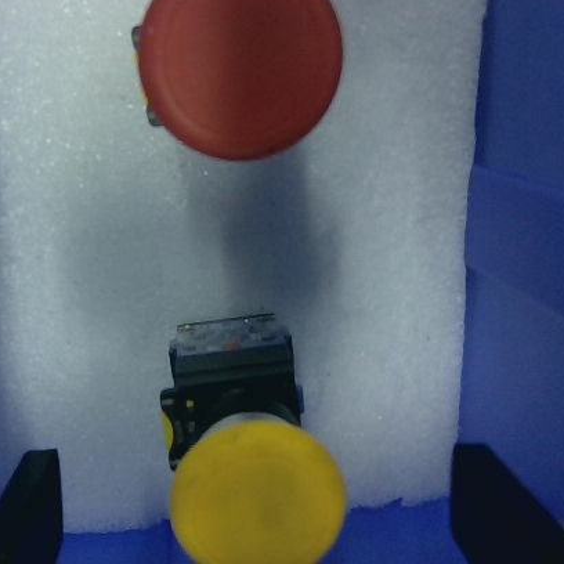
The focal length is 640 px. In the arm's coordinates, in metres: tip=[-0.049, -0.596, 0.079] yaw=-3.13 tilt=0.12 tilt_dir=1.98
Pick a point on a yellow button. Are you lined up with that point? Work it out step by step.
Yellow button: at (259, 495)
Going straight down, the gripper lands at: (250, 464)
Offset right in the image ≈ -0.001 m
Offset up in the image ≈ 0.007 m (as if seen from straight overhead; perspective puts the point's pixel below the landing spot)
Image right, in the arm's axes = (cos(yaw), sin(yaw)) = (cos(-3.13), sin(-3.13)) = (-1.000, -0.012)
Image up, in the arm's axes = (-sin(yaw), cos(yaw)) = (0.012, -1.000)
Move = offset right * image right + offset up * image up = -0.001 * (-1.000, -0.012) + 0.007 * (0.012, -1.000) = (0.001, -0.007) m
Goal = tip + move = (-0.049, -0.596) + (0.001, -0.007) = (-0.048, -0.603) m
Length of the move = sqrt(0.001^2 + (-0.007)^2) = 0.007 m
Lined up (within 0.02 m)? 0.007 < 0.02, so yes
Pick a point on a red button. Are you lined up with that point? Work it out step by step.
Red button: at (238, 53)
Going straight down, the gripper lands at: (250, 464)
Offset right in the image ≈ -0.007 m
Offset up in the image ≈ 0.098 m
Image right, in the arm's axes = (cos(yaw), sin(yaw)) = (cos(-3.13), sin(-3.13)) = (-1.000, -0.012)
Image up, in the arm's axes = (-sin(yaw), cos(yaw)) = (0.012, -1.000)
Move = offset right * image right + offset up * image up = -0.007 * (-1.000, -0.012) + 0.098 * (0.012, -1.000) = (0.008, -0.098) m
Goal = tip + move = (-0.049, -0.596) + (0.008, -0.098) = (-0.041, -0.694) m
Length of the move = sqrt(0.008^2 + (-0.098)^2) = 0.098 m
Lined up (within 0.02 m)? 0.098 >= 0.02, so no
